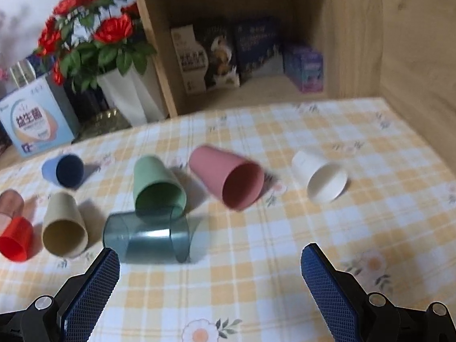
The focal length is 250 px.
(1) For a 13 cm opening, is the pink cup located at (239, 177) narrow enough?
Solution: yes
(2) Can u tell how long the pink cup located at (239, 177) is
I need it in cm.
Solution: Approximately 11.4 cm.
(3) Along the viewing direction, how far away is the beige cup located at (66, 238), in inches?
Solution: Looks like 13.3 in.
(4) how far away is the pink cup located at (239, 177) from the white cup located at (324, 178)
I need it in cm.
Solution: Straight line: 12.3 cm.
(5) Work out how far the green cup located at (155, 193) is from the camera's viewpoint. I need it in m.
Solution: Estimated at 0.372 m.
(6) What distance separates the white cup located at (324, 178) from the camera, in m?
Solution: Maybe 0.319 m.
